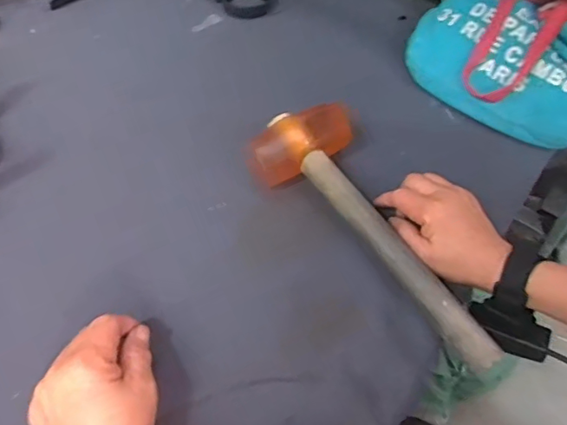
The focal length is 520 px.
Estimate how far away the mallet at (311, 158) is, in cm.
47.8
